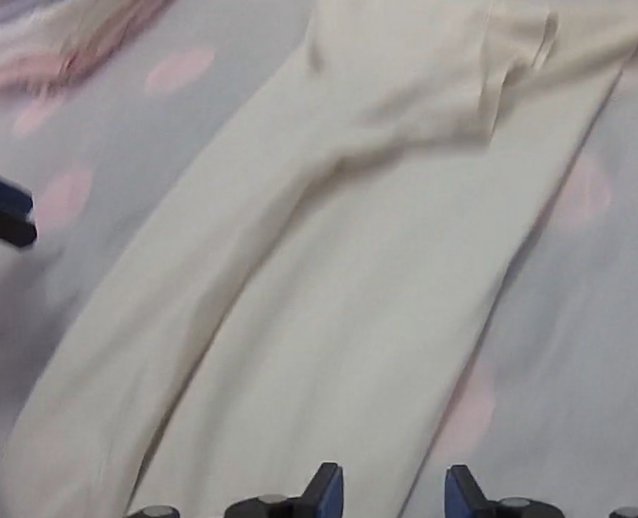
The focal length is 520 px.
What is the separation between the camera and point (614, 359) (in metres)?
0.220

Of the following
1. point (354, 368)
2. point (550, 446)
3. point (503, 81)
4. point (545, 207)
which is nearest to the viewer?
point (550, 446)

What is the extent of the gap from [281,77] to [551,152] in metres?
0.213

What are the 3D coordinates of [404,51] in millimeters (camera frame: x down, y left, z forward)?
(-147, -54, 347)

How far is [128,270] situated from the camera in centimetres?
32.0

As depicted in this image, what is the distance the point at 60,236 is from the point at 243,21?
0.858ft

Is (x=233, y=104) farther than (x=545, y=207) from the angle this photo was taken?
Yes

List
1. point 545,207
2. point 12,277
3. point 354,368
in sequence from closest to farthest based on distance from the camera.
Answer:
point 354,368, point 545,207, point 12,277

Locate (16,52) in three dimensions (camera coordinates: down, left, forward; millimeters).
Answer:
(-245, 343, 489)

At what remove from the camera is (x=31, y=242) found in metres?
0.300

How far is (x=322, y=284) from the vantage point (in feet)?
0.891

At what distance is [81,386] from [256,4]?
395 mm

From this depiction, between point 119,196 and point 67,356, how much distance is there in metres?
0.130

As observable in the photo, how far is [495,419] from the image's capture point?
22.0 cm

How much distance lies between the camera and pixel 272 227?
0.303 m

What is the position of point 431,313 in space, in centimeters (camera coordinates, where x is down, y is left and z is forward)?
(2.6, -5.3, 24.7)

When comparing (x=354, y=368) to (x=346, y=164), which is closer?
(x=354, y=368)

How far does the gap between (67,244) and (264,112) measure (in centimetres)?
17.3

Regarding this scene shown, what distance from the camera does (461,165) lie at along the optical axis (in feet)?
0.979

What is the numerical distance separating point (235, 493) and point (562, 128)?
28.6 cm

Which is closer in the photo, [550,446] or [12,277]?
[550,446]

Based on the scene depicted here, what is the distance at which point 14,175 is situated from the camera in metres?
0.452

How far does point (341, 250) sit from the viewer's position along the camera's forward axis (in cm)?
28.0
